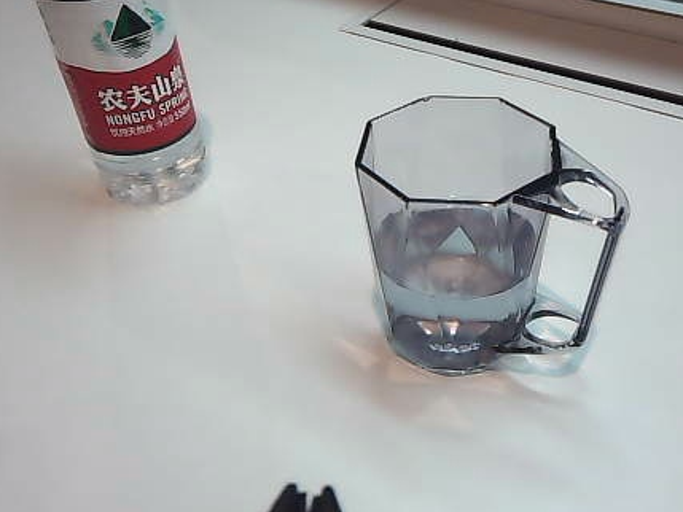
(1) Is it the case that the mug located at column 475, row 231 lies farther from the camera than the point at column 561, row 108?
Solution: No.
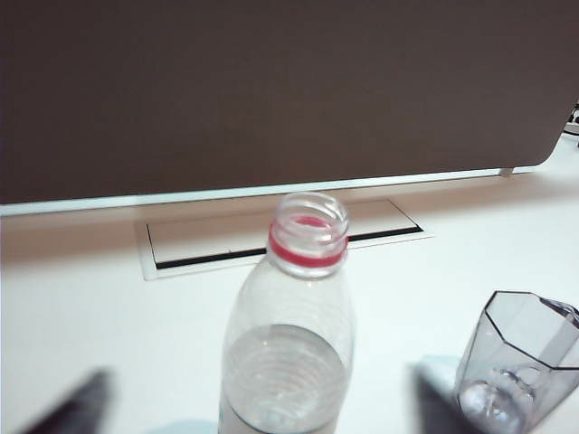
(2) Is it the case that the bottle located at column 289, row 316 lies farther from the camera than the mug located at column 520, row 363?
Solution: No.
